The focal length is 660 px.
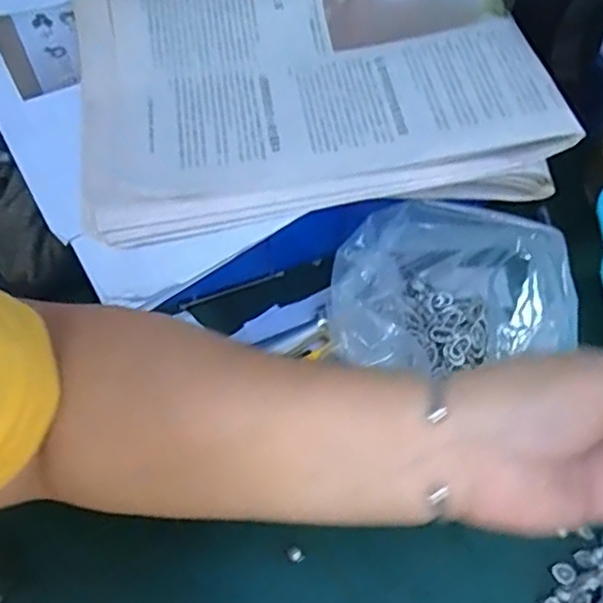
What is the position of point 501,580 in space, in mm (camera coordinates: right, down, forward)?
(112, 156, 361)

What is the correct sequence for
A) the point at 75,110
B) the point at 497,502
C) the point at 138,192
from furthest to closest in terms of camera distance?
the point at 75,110 → the point at 138,192 → the point at 497,502

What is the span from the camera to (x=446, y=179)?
1.246 ft

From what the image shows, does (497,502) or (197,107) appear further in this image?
(197,107)

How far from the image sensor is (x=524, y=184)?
15.67 inches

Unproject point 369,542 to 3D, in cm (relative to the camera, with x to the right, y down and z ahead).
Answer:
(3.9, 13.6, 37.2)

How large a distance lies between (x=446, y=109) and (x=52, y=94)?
24.7 centimetres

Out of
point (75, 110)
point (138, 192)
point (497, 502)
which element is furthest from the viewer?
point (75, 110)

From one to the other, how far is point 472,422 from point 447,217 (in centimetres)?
19.8

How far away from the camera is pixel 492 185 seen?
0.391 metres

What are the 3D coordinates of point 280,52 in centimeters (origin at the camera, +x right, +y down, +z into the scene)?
(-1.3, -16.1, 43.5)

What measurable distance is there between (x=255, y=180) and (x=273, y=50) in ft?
0.365

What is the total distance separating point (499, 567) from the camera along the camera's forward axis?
364mm

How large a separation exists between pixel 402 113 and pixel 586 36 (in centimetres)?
13.8

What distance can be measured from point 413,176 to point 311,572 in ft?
0.748

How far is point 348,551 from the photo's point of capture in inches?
14.52

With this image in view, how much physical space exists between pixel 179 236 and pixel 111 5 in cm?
19.8

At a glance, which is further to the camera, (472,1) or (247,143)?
(472,1)

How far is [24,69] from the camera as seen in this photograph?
1.448 ft

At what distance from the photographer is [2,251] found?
0.400 metres

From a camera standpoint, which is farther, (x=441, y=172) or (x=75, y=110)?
(x=75, y=110)

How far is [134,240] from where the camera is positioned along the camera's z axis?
366mm

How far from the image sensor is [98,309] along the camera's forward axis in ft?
1.018
